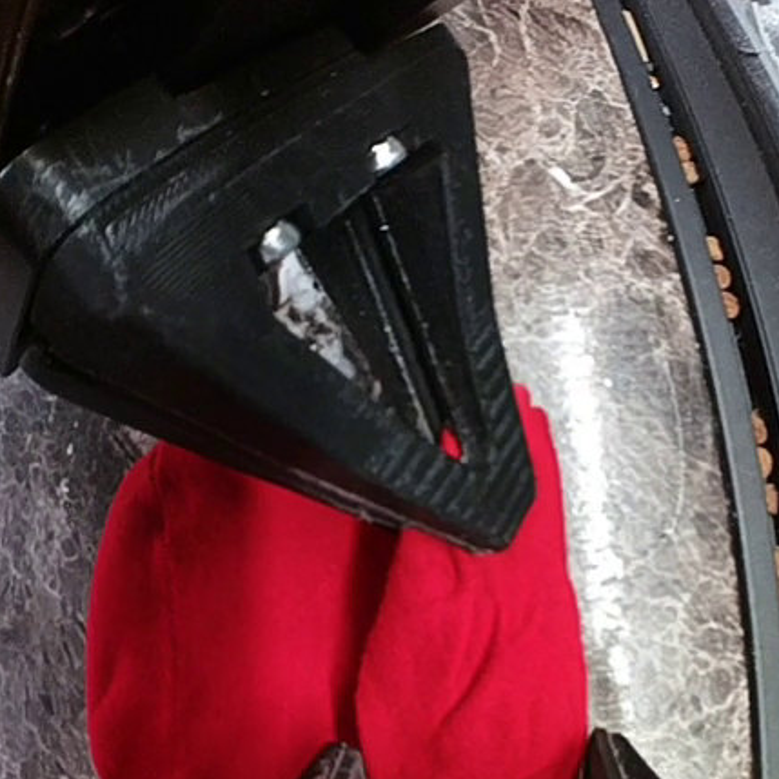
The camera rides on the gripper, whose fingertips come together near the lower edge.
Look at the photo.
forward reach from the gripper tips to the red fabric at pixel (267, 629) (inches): 1.0
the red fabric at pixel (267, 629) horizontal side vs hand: left
